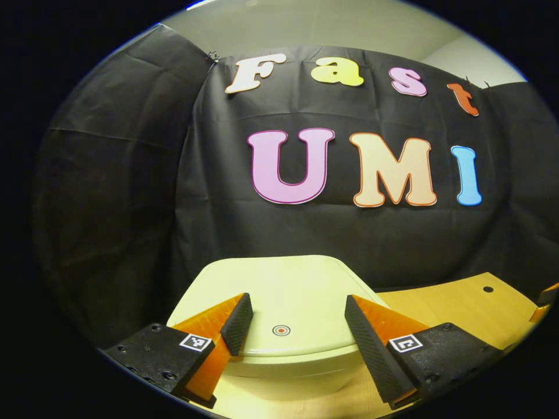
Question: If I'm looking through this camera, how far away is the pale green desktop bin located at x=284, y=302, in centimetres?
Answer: 16.2

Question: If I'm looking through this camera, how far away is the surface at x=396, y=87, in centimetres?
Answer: 49.9

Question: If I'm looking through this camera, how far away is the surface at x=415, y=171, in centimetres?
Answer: 52.4

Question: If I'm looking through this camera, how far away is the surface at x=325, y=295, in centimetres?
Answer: 16.9

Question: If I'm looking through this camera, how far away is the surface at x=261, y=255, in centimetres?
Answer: 70.8

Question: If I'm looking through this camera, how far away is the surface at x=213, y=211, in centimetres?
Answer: 74.1

